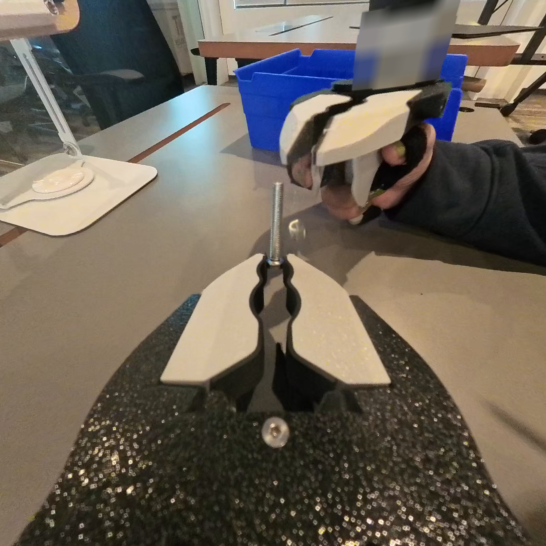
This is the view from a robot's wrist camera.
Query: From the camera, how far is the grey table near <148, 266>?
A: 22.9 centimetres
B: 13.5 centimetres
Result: A: 22.9 centimetres
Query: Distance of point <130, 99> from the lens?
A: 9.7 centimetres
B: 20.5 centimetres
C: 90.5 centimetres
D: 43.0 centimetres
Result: C: 90.5 centimetres
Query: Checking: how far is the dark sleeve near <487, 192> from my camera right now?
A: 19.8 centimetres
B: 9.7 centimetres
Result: A: 19.8 centimetres
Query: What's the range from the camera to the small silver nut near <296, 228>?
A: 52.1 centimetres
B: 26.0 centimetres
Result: B: 26.0 centimetres
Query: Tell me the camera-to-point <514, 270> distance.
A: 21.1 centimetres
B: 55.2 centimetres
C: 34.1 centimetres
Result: A: 21.1 centimetres
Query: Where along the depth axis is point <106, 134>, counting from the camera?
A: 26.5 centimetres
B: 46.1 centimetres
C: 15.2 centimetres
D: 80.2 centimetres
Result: B: 46.1 centimetres
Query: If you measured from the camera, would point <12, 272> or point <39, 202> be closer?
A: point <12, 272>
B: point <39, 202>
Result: A: point <12, 272>
